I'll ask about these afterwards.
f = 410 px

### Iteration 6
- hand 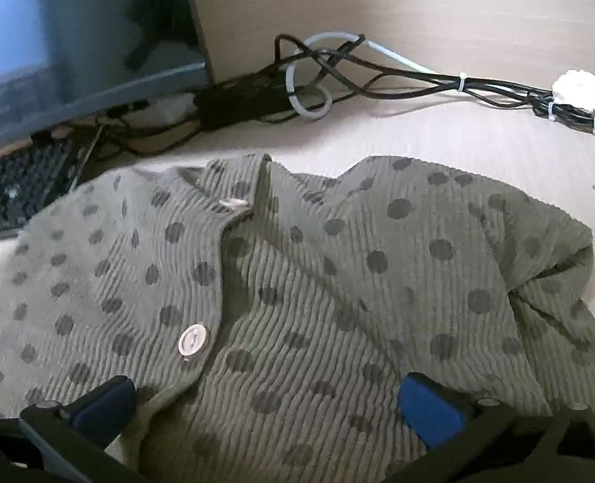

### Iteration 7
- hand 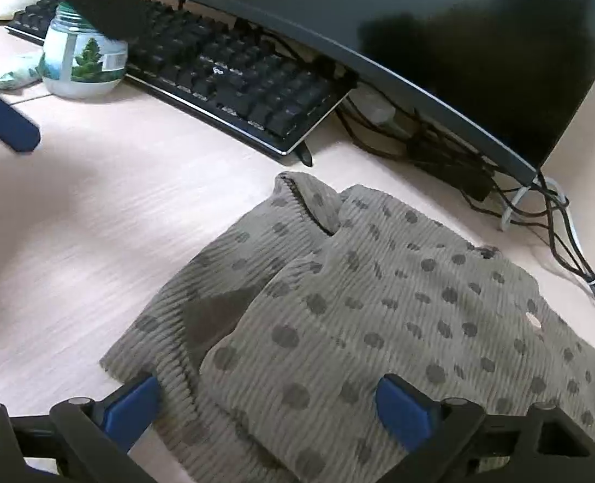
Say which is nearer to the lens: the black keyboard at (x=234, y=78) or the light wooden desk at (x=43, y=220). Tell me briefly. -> The light wooden desk, it seems.
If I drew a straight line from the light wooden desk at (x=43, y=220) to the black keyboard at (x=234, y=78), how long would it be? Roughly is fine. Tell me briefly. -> approx 216 mm
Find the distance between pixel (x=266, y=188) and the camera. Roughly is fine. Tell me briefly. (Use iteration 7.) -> 304 mm, roughly.
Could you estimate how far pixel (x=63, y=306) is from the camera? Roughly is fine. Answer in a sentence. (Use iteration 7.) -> The depth is 169 mm.
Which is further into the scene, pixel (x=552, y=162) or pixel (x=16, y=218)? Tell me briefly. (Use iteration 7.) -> Looks like pixel (x=552, y=162).
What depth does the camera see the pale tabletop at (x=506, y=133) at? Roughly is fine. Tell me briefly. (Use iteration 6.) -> Roughly 306 mm.
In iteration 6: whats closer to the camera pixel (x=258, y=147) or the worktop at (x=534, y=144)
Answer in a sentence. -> Pretty sure it's the worktop at (x=534, y=144).
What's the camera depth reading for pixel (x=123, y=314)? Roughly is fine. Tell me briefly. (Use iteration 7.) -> 179 mm from the camera.
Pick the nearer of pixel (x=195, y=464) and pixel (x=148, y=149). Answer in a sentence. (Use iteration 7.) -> Pixel (x=195, y=464) is closer to the camera.
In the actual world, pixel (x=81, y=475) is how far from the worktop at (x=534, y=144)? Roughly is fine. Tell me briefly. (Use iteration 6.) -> ~350 mm
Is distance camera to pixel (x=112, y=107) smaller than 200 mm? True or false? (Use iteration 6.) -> false
